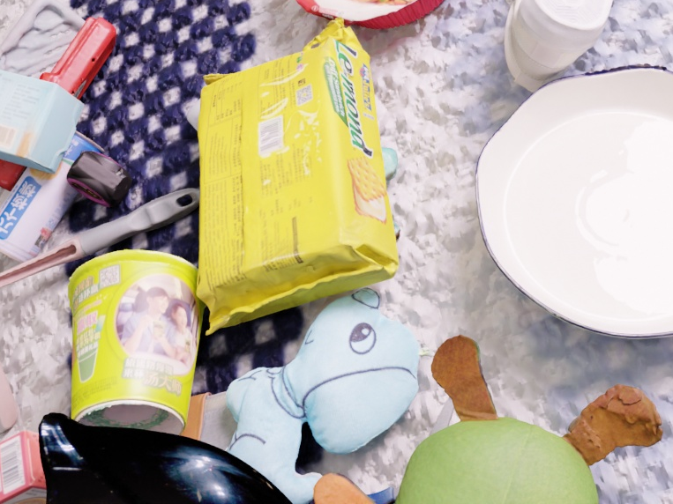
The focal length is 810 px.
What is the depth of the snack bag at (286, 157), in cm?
65.4
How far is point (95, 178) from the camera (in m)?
0.747
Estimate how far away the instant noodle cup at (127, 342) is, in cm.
61.6
